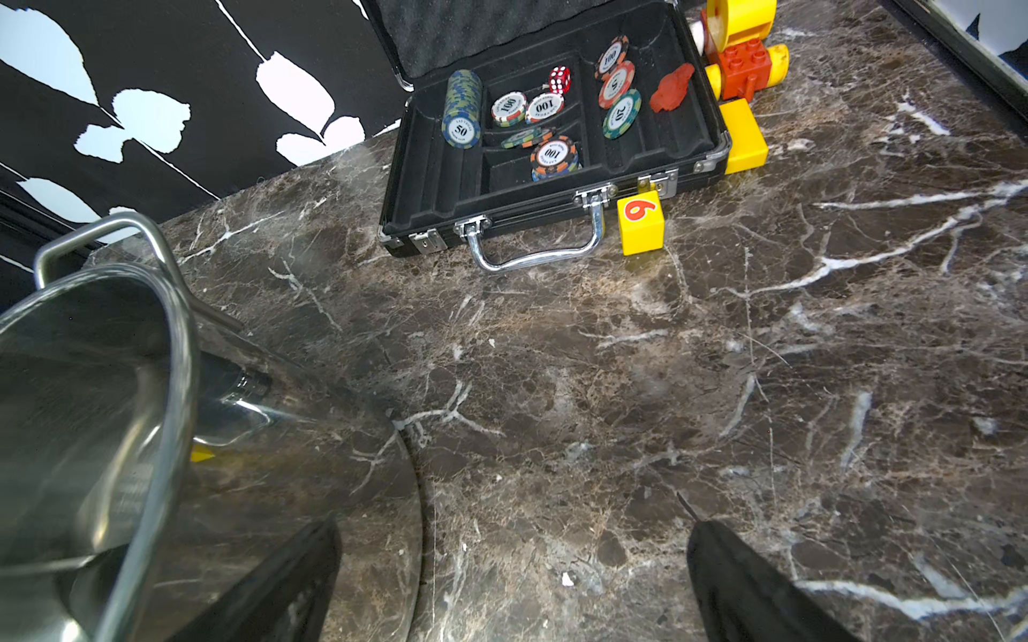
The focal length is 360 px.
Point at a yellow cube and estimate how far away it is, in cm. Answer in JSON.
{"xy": [640, 212], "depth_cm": 24.6}
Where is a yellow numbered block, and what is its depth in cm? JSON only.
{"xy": [747, 154], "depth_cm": 25.2}
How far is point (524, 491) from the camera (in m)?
0.23
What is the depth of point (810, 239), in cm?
23.7
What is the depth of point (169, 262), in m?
0.17
